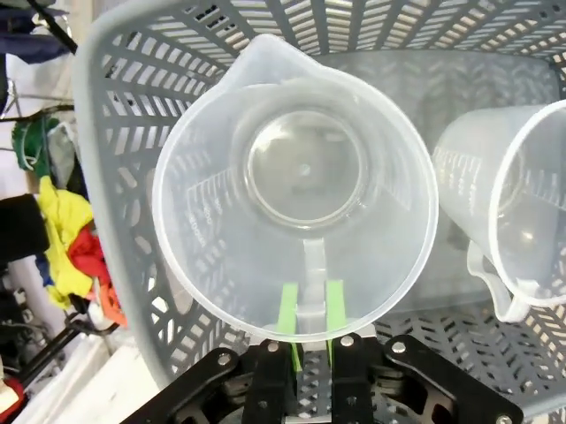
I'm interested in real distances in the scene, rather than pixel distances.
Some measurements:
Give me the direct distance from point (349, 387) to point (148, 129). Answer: ~15 cm
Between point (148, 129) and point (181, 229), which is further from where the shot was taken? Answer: It would be point (148, 129).
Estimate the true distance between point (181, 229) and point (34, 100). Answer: Best guess: 156 cm.
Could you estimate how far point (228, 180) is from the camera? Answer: 16 cm or so.
